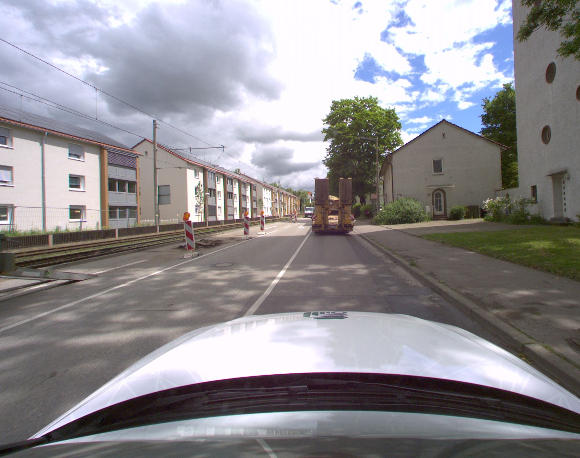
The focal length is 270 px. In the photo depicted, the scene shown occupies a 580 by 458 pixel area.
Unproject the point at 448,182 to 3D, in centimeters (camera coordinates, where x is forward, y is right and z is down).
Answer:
(2184, 1401, -402)

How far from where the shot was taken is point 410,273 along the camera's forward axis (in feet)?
20.4

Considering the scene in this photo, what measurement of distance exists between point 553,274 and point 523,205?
53.1 feet

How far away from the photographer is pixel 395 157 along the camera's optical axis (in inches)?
906

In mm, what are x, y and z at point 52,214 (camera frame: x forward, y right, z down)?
(23427, -18329, -1249)

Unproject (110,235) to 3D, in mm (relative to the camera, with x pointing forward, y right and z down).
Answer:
(19021, -11449, 327)

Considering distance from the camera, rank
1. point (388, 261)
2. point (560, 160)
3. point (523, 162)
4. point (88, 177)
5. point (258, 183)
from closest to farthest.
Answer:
point (388, 261) → point (560, 160) → point (523, 162) → point (88, 177) → point (258, 183)

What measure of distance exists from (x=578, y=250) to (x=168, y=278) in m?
9.71

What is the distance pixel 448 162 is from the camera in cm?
2175

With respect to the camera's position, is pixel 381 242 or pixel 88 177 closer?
pixel 381 242

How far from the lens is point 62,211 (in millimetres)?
24150

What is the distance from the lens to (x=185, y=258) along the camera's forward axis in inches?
379

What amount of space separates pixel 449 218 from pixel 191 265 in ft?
68.3

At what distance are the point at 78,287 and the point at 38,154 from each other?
22374 millimetres

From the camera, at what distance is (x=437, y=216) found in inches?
858

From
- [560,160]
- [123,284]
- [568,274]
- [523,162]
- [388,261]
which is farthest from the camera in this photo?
[523,162]

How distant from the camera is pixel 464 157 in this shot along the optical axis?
21.3 metres

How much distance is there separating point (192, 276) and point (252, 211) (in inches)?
2203

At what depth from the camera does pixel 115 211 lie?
1175 inches

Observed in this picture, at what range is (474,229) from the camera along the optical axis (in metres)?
13.0

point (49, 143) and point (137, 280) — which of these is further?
point (49, 143)

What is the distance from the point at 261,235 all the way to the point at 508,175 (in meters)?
28.8

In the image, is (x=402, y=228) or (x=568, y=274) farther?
(x=402, y=228)
